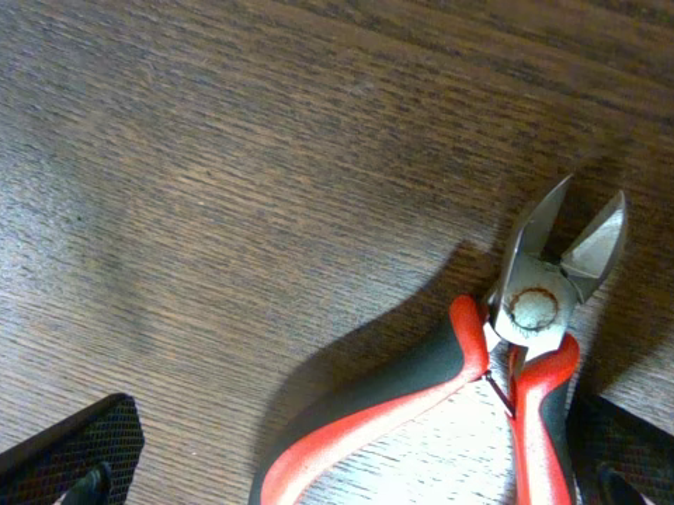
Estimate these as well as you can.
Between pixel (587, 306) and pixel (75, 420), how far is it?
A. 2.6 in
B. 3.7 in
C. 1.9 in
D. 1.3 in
B

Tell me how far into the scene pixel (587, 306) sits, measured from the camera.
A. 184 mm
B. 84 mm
B

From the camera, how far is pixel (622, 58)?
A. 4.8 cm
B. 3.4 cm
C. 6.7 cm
C

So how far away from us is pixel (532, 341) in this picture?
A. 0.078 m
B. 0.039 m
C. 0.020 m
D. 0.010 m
A

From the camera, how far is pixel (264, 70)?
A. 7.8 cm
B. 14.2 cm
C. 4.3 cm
A

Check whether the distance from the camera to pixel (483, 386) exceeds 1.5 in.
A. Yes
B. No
A

